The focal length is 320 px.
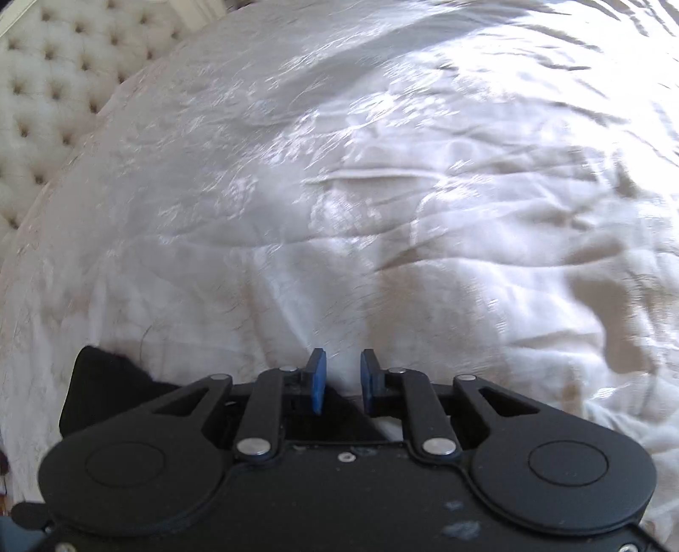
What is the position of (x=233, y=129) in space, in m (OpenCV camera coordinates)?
(-0.151, -0.193, 0.359)

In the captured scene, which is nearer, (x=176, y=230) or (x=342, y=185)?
(x=342, y=185)

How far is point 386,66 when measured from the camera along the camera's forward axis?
1.015 ft

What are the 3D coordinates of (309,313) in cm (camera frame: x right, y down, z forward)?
(-2.5, 2.1, 19.3)

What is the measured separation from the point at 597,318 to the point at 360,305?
0.139 m

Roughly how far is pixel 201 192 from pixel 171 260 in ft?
0.279

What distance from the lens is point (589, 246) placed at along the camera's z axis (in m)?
0.149

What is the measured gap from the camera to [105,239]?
36.6 centimetres

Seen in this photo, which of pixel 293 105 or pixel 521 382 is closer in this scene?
pixel 521 382

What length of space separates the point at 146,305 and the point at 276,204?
0.155 m

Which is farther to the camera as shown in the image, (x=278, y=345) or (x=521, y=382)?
(x=278, y=345)

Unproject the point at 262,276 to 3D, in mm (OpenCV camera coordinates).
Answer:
(-61, -2, 214)

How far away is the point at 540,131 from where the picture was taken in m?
0.191

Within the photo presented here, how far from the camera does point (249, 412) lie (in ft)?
0.221

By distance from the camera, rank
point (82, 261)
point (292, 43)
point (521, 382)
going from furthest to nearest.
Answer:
point (292, 43) > point (82, 261) > point (521, 382)

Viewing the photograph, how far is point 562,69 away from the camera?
0.723 ft

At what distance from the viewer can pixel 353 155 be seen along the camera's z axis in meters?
0.241

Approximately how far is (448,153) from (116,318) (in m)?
0.344

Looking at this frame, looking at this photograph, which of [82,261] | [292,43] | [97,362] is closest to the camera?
[97,362]

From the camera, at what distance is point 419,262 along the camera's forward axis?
179 mm

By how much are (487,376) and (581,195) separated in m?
0.135

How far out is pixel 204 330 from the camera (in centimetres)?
21.3

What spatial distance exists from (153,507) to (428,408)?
0.207 feet
